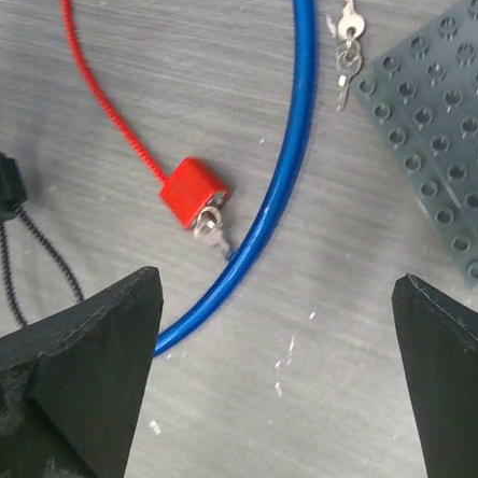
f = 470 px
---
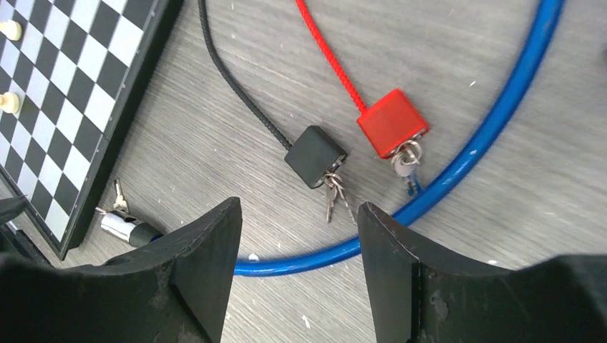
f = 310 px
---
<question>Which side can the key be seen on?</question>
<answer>left</answer>
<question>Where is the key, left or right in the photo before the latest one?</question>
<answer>right</answer>
